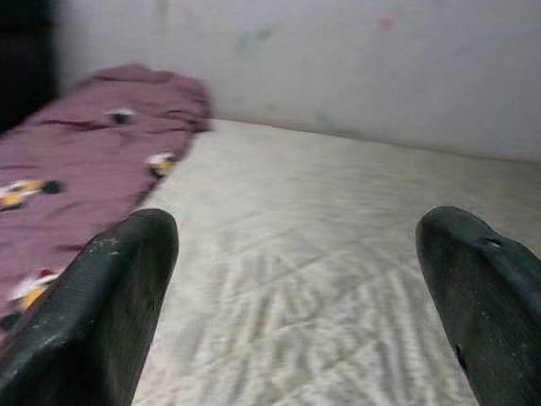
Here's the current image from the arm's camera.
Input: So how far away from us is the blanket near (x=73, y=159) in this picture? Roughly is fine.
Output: 95 centimetres.
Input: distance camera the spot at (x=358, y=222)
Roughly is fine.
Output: 88 centimetres.
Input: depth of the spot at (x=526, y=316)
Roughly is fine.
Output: 6 centimetres.
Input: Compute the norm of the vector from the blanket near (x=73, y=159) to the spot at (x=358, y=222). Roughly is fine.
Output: 70 centimetres.
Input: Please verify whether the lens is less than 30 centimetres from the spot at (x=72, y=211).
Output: No.
